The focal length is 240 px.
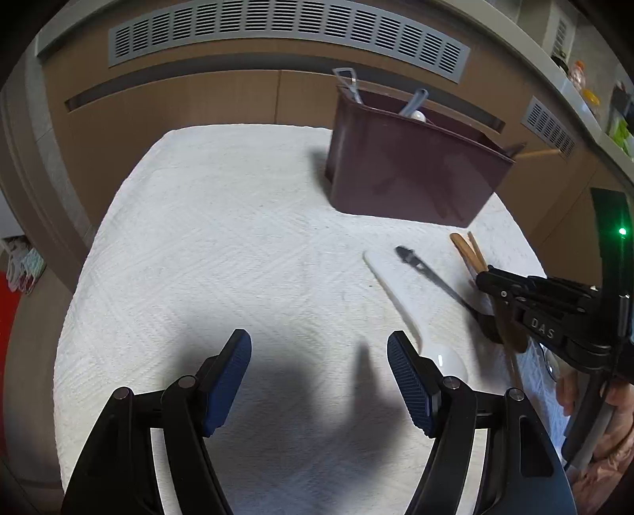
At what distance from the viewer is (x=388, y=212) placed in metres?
0.23

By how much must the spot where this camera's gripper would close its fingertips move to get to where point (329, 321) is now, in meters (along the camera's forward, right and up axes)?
(0.027, 0.008, 0.000)

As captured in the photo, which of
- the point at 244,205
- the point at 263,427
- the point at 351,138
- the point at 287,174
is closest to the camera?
the point at 263,427

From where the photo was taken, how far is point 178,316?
0.14 meters

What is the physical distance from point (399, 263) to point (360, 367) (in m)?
0.10

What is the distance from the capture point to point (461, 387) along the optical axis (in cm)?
6.8

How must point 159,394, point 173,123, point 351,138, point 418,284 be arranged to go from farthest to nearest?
point 173,123, point 418,284, point 351,138, point 159,394

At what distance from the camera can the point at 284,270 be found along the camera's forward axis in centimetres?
17.6

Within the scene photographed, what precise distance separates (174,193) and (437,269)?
0.26 m

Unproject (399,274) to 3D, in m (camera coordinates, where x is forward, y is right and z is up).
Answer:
(0.192, 0.066, -0.005)

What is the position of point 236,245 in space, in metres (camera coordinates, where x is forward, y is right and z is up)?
(0.182, -0.063, 0.017)

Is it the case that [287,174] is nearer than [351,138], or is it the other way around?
[351,138]

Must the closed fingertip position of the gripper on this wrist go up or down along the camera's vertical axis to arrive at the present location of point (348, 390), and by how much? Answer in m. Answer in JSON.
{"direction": "down", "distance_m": 0.038}

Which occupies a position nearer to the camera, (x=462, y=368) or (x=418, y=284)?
(x=462, y=368)

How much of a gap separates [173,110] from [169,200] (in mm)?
231

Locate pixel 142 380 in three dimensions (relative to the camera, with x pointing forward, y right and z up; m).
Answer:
(0.109, -0.108, -0.069)

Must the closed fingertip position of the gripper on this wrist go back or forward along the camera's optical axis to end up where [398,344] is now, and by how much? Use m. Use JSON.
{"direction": "back", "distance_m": 0.027}

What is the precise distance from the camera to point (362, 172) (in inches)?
7.38

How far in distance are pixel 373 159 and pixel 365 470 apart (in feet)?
0.71

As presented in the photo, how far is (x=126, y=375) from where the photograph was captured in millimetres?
107

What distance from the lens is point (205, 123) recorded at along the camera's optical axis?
319 millimetres

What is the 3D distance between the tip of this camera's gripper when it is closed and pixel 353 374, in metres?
0.04

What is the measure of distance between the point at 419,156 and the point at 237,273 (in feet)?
0.56

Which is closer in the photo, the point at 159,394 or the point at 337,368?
the point at 159,394

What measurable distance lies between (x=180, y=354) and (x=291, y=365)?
0.07 m

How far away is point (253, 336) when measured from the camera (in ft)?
0.47

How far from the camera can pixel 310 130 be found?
335 millimetres
